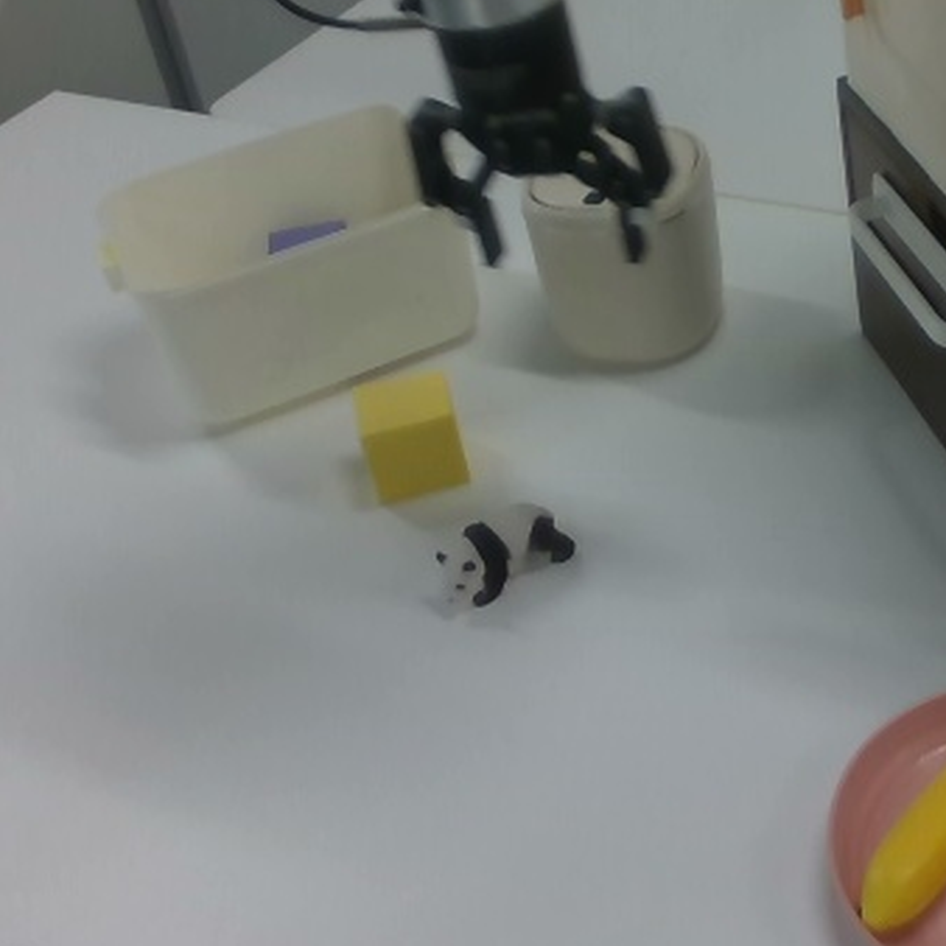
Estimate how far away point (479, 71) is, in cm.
89.9
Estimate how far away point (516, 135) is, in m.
0.948
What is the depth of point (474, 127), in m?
0.952
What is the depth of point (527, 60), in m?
0.897
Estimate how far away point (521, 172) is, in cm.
96.2
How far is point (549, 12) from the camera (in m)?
0.903
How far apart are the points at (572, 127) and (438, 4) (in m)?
0.106
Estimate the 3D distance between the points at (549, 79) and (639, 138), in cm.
5.9
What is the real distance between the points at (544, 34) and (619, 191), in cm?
10.4
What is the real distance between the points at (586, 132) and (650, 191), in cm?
4.8
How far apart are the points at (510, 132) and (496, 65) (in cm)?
6.1
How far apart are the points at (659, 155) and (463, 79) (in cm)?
12.0
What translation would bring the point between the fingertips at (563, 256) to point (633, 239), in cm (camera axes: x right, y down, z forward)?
4.3, -0.9, -2.7
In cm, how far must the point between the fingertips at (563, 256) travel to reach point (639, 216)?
6.3
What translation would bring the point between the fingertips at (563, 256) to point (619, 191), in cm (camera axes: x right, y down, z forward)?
3.6, -3.5, -5.1
